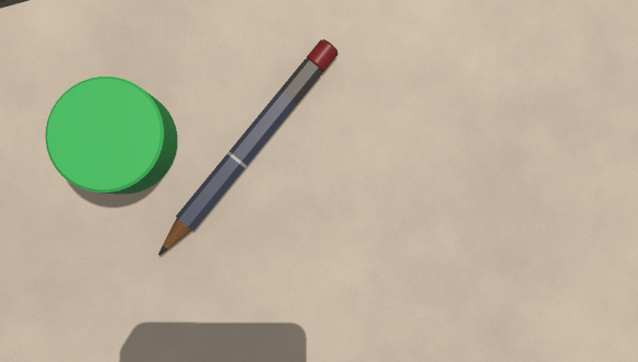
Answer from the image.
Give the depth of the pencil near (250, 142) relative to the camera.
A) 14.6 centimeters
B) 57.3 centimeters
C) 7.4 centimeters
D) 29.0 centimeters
D
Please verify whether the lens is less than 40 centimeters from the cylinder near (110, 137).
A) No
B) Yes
B
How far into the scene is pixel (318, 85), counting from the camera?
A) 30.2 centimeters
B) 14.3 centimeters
A
